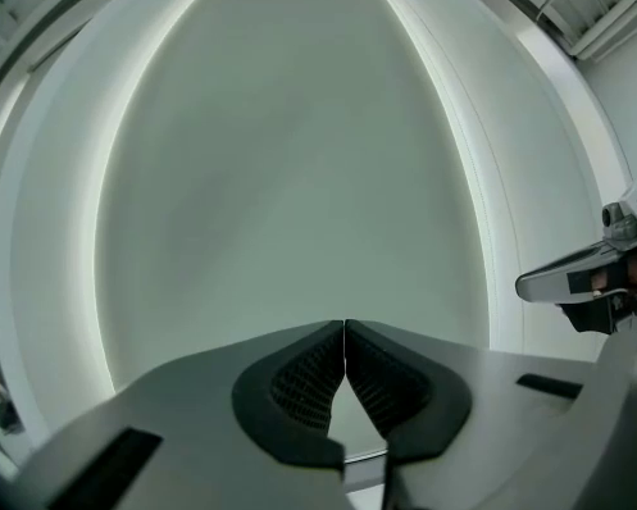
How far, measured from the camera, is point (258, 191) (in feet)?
0.968

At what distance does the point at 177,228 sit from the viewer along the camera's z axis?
0.949ft

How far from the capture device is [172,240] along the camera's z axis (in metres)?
0.289

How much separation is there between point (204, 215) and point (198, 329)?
0.182 metres

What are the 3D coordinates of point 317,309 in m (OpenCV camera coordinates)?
(-0.003, 0.084, 0.297)

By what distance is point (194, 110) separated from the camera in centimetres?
29.1

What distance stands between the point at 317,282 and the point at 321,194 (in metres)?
0.139

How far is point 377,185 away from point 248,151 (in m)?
0.229

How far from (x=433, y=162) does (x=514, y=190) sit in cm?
17.5

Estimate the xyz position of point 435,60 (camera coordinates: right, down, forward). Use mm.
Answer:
(292, -505, 296)

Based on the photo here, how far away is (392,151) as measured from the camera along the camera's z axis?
0.997 ft

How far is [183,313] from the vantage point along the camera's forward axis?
28.9cm

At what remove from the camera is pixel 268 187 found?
296 millimetres

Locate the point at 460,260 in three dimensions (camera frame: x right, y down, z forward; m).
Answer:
(0.265, 0.018, 0.308)

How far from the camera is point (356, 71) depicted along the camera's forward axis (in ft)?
1.000

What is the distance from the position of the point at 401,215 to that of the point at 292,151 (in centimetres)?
21.6

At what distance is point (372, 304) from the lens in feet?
0.985

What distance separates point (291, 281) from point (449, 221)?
30.0 cm
